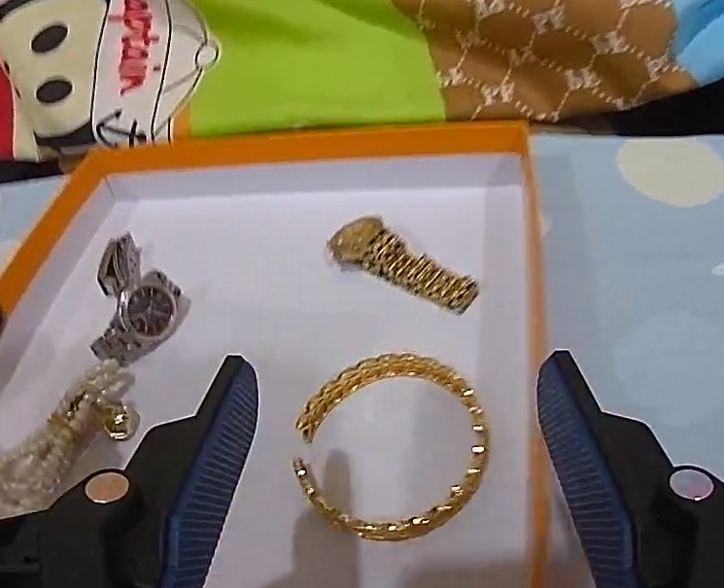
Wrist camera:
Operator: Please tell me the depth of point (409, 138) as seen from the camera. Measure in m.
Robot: Approx. 0.237m.
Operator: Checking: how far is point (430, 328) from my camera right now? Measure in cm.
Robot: Approx. 20.2cm.
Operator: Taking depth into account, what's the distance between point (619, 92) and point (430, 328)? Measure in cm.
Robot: Approx. 17.1cm.
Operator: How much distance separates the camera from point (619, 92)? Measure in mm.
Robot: Approx. 274mm.
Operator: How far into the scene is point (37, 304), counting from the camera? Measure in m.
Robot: Approx. 0.236m.
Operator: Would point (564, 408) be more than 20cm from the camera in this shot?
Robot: No.
